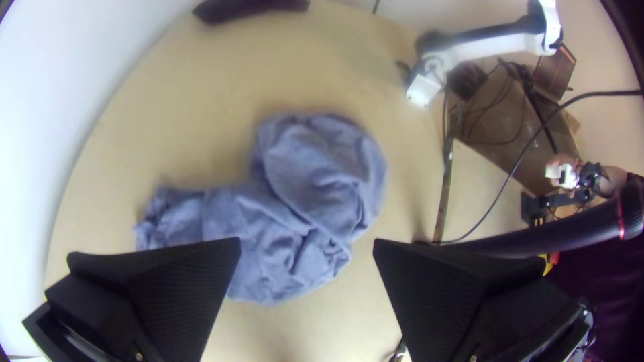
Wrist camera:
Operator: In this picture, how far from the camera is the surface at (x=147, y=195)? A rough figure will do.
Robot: Looks like 0.33 metres.
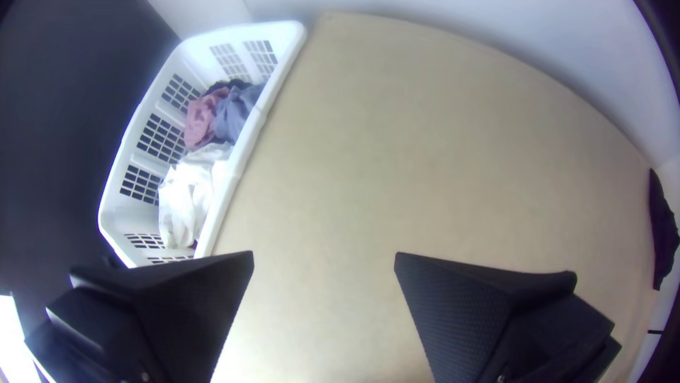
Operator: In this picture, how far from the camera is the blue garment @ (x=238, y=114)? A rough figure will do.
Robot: Looks like 0.43 metres.
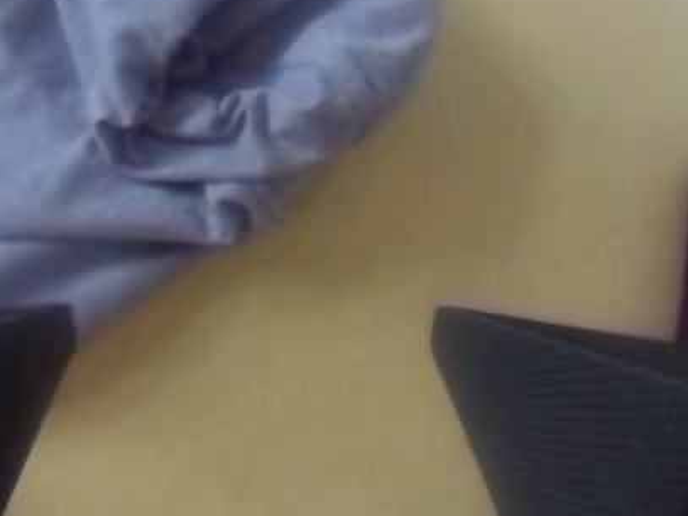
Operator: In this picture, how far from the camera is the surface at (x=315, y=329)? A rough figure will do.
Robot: Looks like 0.25 metres.
